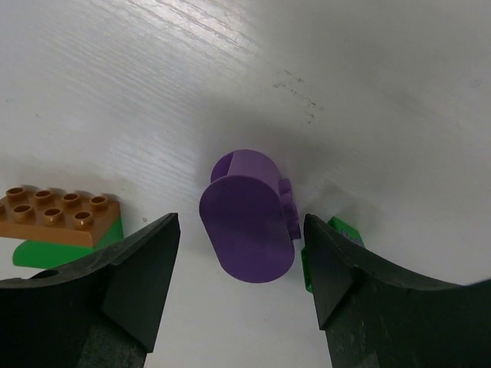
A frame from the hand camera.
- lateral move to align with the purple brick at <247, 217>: 0.4 centimeters to the right
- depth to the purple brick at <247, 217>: 13.4 centimeters
